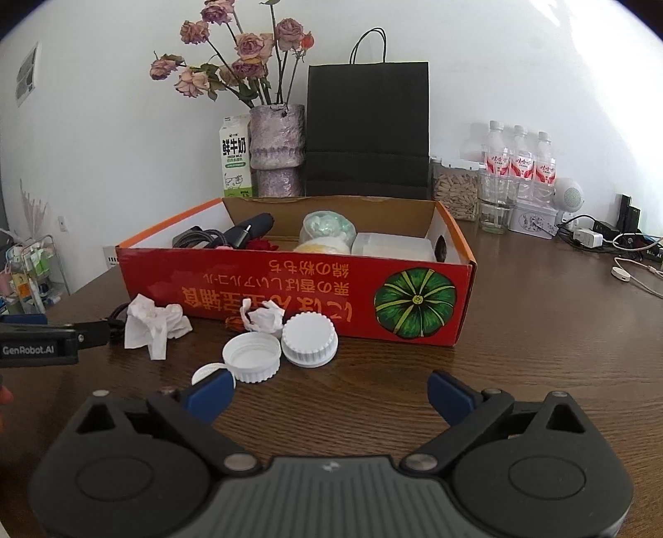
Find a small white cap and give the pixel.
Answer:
(206, 372)

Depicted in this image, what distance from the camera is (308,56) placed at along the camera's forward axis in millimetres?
565

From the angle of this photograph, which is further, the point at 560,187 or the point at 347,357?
the point at 560,187

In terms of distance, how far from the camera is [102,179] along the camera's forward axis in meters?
0.894

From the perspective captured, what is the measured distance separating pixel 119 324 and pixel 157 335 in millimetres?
61

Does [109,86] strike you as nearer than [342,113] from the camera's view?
No

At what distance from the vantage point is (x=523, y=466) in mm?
47

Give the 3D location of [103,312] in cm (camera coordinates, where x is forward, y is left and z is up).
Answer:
(28.8, 26.7, -1.6)

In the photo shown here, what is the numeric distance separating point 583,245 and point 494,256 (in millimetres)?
277

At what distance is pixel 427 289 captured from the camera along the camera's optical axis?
0.682ft

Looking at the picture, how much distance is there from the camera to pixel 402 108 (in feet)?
1.655

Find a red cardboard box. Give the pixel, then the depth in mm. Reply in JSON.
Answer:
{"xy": [289, 289], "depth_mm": 232}

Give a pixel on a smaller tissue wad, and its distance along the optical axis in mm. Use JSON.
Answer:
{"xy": [262, 316], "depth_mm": 222}

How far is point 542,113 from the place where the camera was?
49.3 centimetres

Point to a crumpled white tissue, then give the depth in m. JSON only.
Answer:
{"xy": [153, 323], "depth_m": 0.223}

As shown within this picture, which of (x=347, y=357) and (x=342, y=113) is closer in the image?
(x=347, y=357)

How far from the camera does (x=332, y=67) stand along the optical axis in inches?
20.05

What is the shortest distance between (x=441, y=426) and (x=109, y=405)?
169 millimetres

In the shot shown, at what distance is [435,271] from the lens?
7.88 inches

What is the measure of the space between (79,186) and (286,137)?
1.071 meters

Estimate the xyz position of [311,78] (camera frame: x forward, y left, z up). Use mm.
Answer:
(525, 42, 462)
